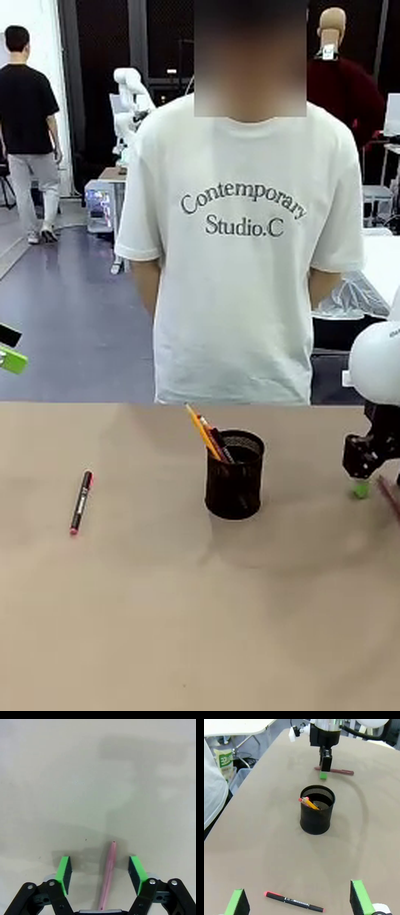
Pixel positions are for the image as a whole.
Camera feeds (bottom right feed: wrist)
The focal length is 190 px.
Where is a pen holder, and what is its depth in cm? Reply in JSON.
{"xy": [316, 812], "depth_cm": 42.3}
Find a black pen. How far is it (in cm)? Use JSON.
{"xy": [295, 901], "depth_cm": 39.3}
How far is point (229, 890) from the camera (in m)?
0.420
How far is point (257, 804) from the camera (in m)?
0.560
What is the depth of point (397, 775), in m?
0.634
